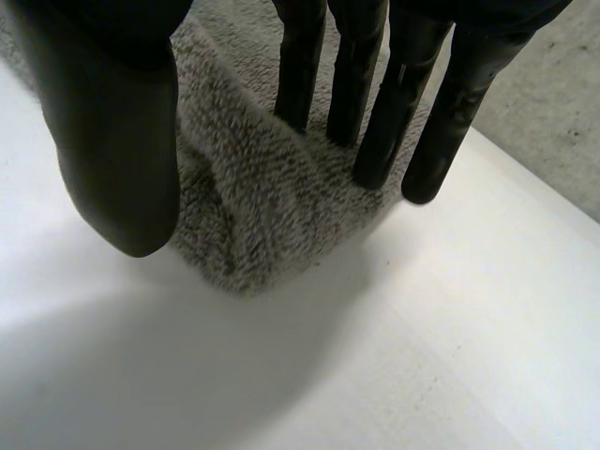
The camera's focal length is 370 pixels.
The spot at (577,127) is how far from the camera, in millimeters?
It's roughly 536 mm from the lens.
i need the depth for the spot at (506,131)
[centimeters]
That's 59.5 cm.
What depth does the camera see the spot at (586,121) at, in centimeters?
Close to 52.9 cm.
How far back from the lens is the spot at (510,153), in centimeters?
Somewhere near 59.6 cm.
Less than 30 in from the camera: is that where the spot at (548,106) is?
Yes
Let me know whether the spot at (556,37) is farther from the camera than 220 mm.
Yes
